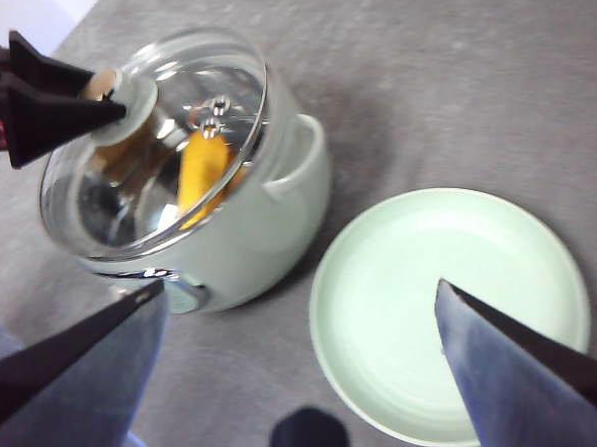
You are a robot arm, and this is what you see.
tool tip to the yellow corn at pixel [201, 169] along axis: 12.2 inches
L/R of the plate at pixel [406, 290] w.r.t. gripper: right
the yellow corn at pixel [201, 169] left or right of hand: left
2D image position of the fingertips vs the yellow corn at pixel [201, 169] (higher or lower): lower
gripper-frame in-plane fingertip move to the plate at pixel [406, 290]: right by 3.4 inches, then down by 5.3 inches
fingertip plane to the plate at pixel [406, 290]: 8.4 inches
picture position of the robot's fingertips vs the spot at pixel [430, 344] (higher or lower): higher
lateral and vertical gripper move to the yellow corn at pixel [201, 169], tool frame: left by 3.8 inches, then down by 2.3 inches
